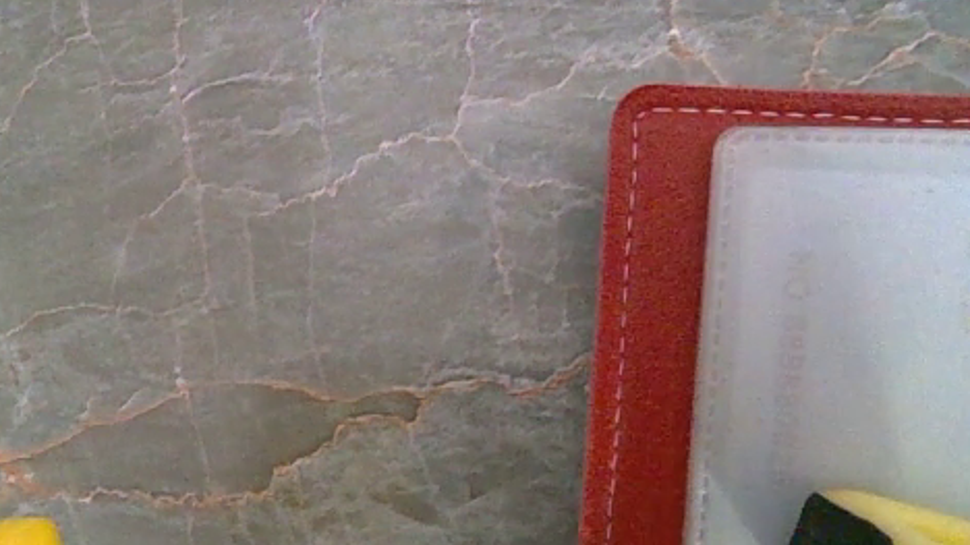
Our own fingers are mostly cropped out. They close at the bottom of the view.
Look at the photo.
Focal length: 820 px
Question: Give the fingertip-relative position of the credit card seen at (886, 338), gripper frame. I need it in metres.
Answer: Seen from the gripper's frame, the fingertips reach the credit card seen at (886, 338) by moving 0.05 meters right, 0.02 meters up and 0.01 meters forward.

Question: If the end effector should aim straight at the card holder seen at (647, 361), what in-plane move is needed in metres?
Answer: Pointing the fingers straight at the card holder seen at (647, 361) calls for a shift of 0.03 meters right and 0.01 meters up.

Question: What's the distance to the card holder seen at (647, 361) from the camera position in metres?
Answer: The card holder seen at (647, 361) is at a depth of 0.10 meters.

